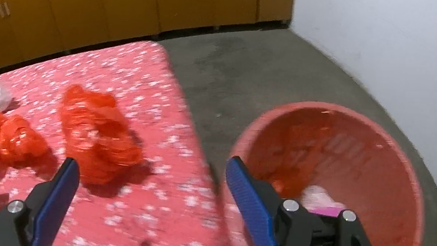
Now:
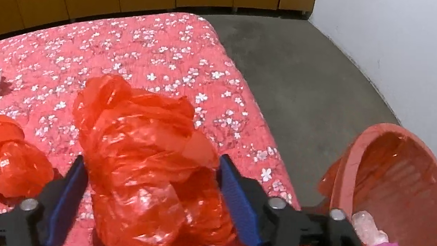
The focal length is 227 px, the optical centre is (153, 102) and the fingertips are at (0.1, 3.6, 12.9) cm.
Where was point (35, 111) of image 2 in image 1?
[36, 116]
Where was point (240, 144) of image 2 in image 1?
[158, 122]
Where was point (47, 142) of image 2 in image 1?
[44, 132]
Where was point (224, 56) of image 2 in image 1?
[163, 70]
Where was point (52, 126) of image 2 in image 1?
[47, 123]
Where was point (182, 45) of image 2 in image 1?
[134, 66]
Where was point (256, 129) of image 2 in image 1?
[172, 114]
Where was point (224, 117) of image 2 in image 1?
[151, 108]
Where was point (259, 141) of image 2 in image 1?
[171, 120]
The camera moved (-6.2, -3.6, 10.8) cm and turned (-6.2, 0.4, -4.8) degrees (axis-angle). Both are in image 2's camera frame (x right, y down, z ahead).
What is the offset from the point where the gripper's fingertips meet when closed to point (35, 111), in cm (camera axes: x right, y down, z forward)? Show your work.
Match in image 1: (36, 116)
Lens distortion: significant, but it mostly cancels in the depth
With the camera's turn undone = (36, 116) rotated by (6.2, -0.4, 4.8) degrees = (34, 81)
Disparity in y = 81 − 111 = -30 px
Pixels from centre = 81 − 102 = -21 px
Depth = (focal length × move down − pixels from centre × move ahead) ÷ disparity = (227 × (-3.6) − (-21) × 10.8) ÷ (-30) = (-817.2 − (-226.8)) ÷ (-30) = -590.4 ÷ (-30) = 19.7 cm
Right of the camera ≈ -11.4 cm
Down from the camera ≈ 0.8 cm
From the fingertips = (right, down, depth) − fingertips = (-11.4, 0.8, 19.7) − (0.1, 3.6, 12.9) = (-11.5, -2.8, 6.8) cm
If I closed now, would that point be between the fingertips? no
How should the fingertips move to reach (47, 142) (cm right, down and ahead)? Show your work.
Match in image 1: (44, 132)
Lens distortion: significant, but it mostly cancels in the depth
With the camera's turn undone = (44, 132) rotated by (6.2, -0.4, 4.8) degrees = (42, 98)
Disparity in y = 98 − 142 = -44 px
Pixels from centre = 98 − 102 = -4 px
Depth = (focal length × move down − pixels from centre × move ahead) ÷ disparity = (227 × (-3.6) − (-4) × 10.8) ÷ (-44) = (-817.2 − (-43.2)) ÷ (-44) = -774 ÷ (-44) = 17.6 cm
Right of the camera ≈ -9.0 cm
Down from the camera ≈ 3.4 cm
From the fingertips = (right, down, depth) − fingertips = (-9.0, 3.4, 17.6) − (0.1, 3.6, 12.9) = (-9.1, -0.2, 4.7) cm
If I closed now, would that point be between the fingertips? no
